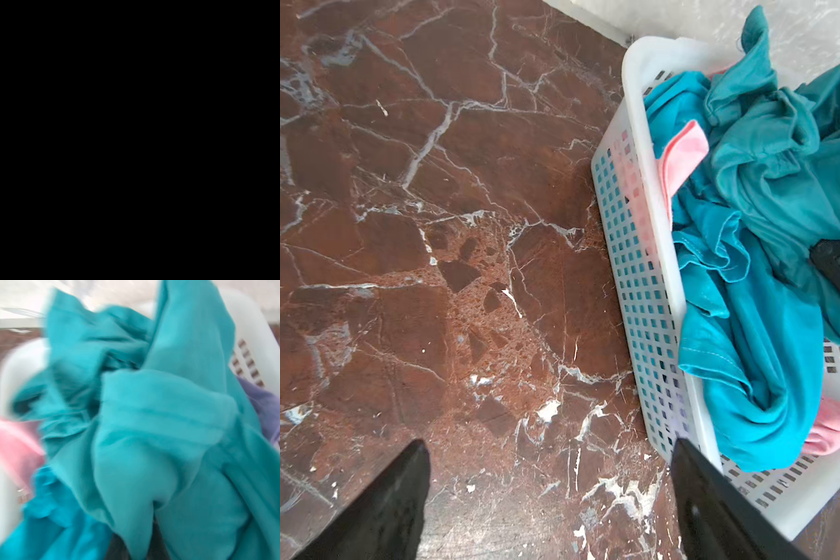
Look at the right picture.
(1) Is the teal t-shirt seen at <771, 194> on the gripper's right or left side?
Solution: right
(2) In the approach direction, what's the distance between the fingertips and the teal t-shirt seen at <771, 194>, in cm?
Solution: 15.5 cm
